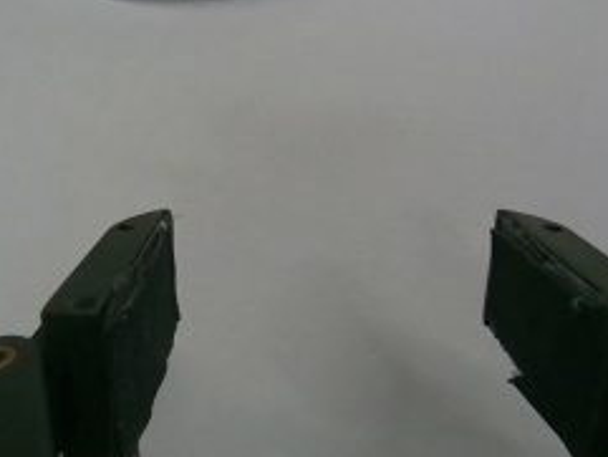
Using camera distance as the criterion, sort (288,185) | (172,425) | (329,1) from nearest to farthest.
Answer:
1. (172,425)
2. (288,185)
3. (329,1)

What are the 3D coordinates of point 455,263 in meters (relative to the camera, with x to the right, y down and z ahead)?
(0.039, 0.009, 0.143)

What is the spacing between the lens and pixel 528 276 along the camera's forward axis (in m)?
0.08

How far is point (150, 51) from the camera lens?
180 millimetres

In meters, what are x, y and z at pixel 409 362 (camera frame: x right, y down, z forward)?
(0.025, 0.031, 0.130)

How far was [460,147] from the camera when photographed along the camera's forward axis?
16.0cm

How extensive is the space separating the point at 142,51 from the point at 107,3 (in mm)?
29

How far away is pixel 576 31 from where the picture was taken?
0.18m

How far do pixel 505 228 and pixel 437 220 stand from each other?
5.8 cm

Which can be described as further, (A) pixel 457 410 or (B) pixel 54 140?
(B) pixel 54 140

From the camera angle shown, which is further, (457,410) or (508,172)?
(508,172)

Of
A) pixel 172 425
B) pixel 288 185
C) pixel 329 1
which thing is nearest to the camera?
pixel 172 425

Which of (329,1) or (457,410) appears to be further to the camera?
(329,1)

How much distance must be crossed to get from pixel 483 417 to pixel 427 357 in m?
0.02

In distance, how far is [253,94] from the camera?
0.17 m

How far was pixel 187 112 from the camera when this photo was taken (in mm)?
167

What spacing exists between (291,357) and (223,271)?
0.03 meters

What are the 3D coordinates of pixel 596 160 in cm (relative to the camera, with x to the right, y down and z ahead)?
(8.4, -2.0, 15.9)

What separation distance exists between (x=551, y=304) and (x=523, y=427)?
5.7 cm

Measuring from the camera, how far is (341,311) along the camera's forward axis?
136 millimetres

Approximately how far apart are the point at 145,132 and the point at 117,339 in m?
0.11

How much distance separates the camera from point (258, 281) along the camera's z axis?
140mm

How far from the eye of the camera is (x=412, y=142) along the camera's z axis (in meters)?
0.16
